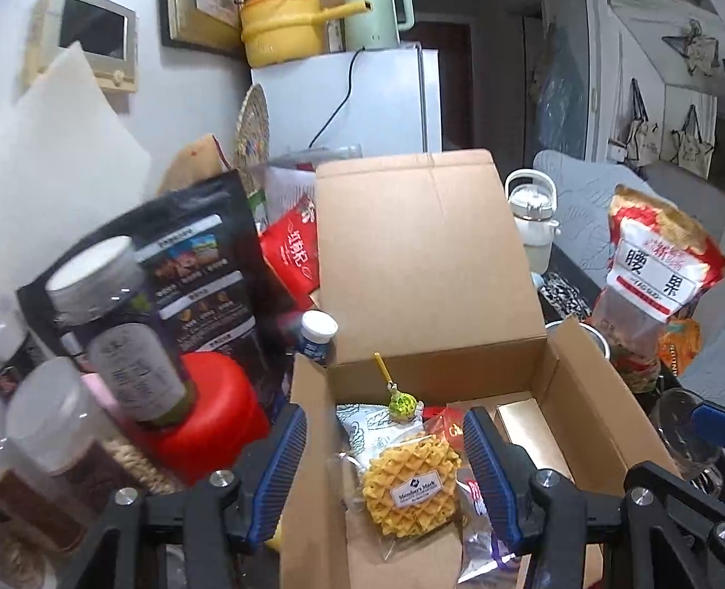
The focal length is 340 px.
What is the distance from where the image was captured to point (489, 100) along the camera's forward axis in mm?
2908

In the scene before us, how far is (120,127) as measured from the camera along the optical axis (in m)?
0.342

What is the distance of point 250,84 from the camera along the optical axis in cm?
92.5

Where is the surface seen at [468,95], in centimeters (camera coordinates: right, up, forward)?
(110.9, 219.0, 314.7)

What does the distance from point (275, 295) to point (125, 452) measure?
20.9cm

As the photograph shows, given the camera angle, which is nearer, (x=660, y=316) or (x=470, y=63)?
(x=660, y=316)

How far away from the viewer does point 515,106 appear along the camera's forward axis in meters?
2.570

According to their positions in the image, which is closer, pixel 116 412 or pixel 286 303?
pixel 116 412

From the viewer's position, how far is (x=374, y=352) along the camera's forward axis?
0.322m

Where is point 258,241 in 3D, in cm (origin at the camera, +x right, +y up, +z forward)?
(-9.6, 4.9, 30.2)

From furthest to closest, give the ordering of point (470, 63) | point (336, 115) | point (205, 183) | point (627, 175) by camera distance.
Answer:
point (470, 63) > point (336, 115) > point (627, 175) > point (205, 183)

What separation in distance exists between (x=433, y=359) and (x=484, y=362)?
57mm

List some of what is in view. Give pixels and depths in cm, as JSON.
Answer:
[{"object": "yellow stick", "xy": [402, 405], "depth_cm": 29.7}]

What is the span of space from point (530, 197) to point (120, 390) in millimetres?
599

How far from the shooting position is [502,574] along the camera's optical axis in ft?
0.583

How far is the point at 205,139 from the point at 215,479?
0.284 metres

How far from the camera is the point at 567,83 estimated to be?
1.475m

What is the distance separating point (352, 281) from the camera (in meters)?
0.349
